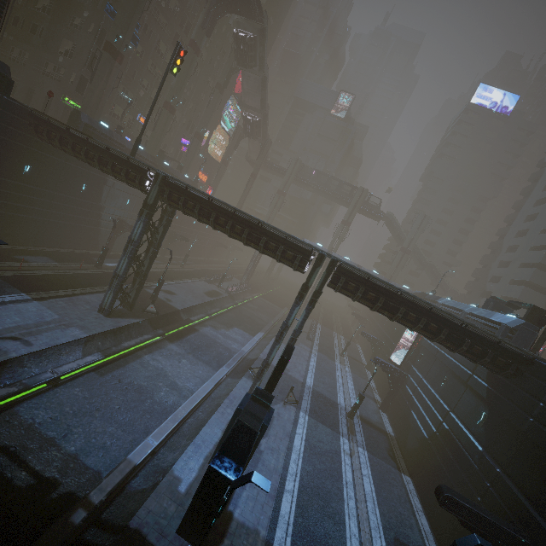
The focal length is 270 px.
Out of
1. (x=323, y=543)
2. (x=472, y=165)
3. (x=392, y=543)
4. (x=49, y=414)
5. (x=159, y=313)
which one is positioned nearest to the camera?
(x=323, y=543)

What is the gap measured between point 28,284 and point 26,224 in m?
8.81

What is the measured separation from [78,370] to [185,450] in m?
8.39

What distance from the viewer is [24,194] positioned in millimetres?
24438

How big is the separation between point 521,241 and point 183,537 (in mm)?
60583

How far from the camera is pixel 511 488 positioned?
13117mm

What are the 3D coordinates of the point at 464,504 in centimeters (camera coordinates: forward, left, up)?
(1173, -823, -995)

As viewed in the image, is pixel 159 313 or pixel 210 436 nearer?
pixel 210 436

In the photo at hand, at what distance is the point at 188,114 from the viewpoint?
172ft

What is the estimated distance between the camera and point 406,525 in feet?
52.1

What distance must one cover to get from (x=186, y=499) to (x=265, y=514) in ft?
12.5

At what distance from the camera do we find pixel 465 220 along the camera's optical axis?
229ft

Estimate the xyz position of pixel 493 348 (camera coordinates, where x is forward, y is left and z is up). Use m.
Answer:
(15.74, -12.72, -4.35)

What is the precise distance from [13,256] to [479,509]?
117ft

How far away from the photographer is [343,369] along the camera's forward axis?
119ft

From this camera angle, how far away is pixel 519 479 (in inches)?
518

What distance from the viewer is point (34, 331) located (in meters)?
16.5

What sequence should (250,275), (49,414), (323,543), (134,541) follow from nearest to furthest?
(134,541), (323,543), (49,414), (250,275)

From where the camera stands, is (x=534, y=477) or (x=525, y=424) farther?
(x=525, y=424)

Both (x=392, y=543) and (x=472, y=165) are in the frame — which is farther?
(x=472, y=165)

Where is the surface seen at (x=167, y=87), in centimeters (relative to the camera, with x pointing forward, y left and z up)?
(4641, 1791, 3154)

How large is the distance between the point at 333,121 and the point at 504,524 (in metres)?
82.7

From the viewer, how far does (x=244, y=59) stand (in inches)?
1725
